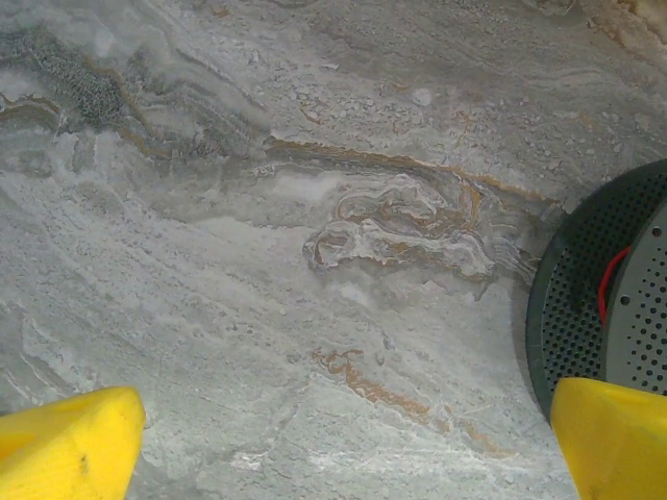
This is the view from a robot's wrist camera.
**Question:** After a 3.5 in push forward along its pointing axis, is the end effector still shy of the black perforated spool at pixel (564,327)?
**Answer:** Yes.

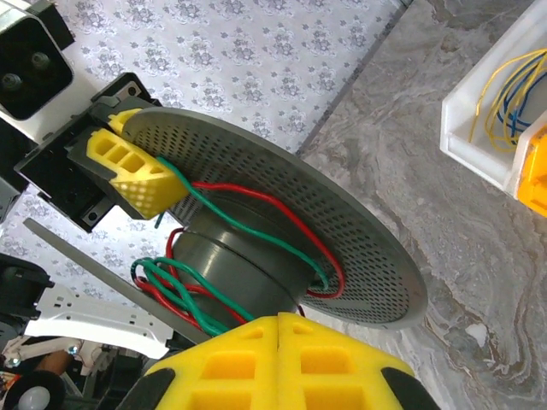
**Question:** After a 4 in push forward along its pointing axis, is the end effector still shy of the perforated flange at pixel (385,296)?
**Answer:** No.

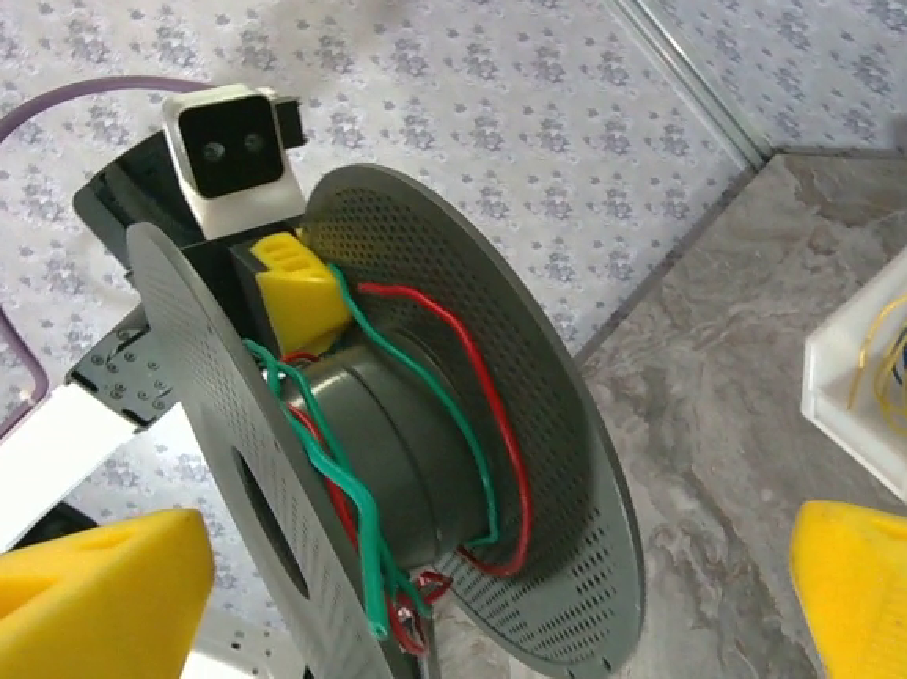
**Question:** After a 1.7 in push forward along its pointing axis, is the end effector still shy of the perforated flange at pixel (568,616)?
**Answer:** Yes.

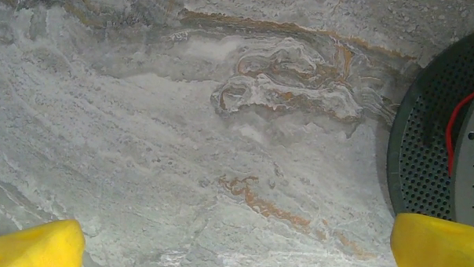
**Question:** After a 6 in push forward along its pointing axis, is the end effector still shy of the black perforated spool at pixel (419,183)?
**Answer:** No.

